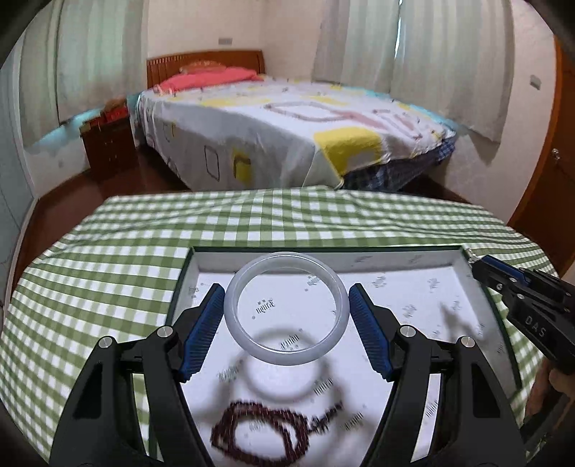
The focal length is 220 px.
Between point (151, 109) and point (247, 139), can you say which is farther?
point (151, 109)

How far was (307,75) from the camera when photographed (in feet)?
5.894

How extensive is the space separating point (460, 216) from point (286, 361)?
483mm

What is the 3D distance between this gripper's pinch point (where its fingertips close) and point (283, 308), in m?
0.077

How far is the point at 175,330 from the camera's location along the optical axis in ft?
0.237

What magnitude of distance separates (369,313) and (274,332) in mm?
114

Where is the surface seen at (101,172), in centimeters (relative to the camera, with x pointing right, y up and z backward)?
(-154.5, 49.6, -130.2)

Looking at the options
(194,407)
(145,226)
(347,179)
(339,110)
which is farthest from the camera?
(339,110)

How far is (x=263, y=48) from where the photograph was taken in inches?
76.58

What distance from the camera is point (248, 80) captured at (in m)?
1.646

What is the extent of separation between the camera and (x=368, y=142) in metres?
0.443

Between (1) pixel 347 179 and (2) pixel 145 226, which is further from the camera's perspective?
(1) pixel 347 179

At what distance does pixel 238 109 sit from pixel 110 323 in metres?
0.551

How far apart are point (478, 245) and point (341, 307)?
329 millimetres

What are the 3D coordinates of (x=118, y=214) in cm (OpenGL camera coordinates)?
(-31.2, 3.2, -31.9)

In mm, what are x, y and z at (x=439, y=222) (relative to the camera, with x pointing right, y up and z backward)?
(291, 18, -355)

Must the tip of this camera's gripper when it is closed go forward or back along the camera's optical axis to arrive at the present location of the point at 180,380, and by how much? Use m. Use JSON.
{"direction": "back", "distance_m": 0.073}

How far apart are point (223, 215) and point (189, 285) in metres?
0.122

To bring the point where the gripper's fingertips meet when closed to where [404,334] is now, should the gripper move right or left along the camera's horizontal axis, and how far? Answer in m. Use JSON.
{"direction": "right", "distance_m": 0.045}

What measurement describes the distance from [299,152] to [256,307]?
11.50 inches

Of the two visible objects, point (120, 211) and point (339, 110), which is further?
point (339, 110)

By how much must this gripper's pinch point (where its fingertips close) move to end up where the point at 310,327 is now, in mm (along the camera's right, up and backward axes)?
(20, -50, -54)

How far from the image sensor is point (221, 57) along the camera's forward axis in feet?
5.668

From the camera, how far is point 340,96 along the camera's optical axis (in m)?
0.998

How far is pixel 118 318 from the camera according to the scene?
166mm

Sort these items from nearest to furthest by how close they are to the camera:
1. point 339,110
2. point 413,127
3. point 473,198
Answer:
point 339,110 → point 413,127 → point 473,198

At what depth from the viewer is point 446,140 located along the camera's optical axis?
1.036 m
